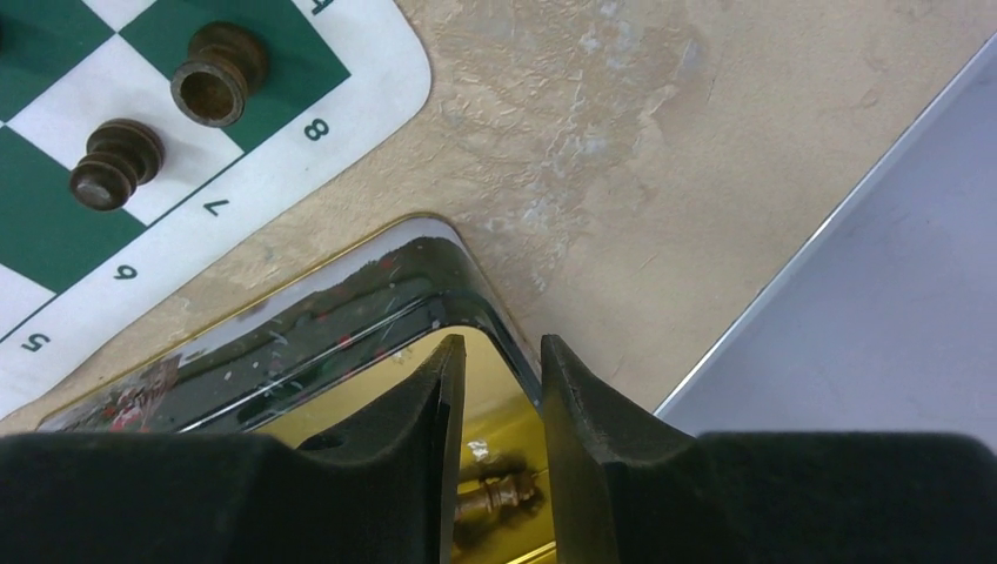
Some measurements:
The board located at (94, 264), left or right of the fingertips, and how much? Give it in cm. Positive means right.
-12.0

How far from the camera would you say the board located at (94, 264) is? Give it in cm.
14.8

